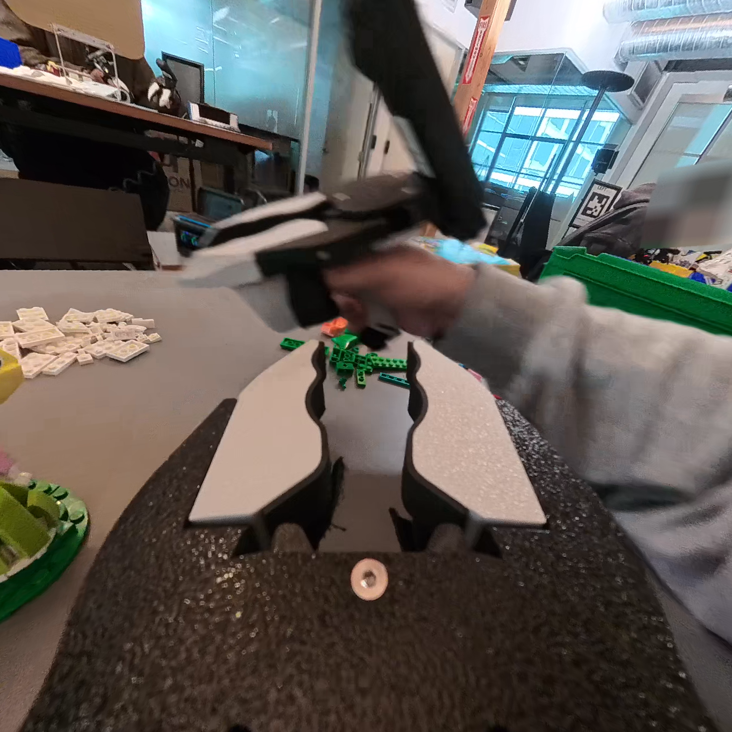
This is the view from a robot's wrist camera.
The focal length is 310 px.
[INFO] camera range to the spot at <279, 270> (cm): 16.4
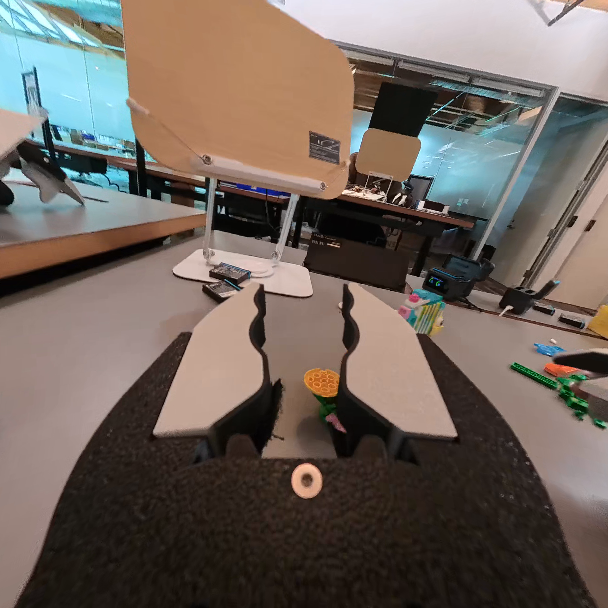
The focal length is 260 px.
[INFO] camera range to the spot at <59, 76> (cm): 349.5
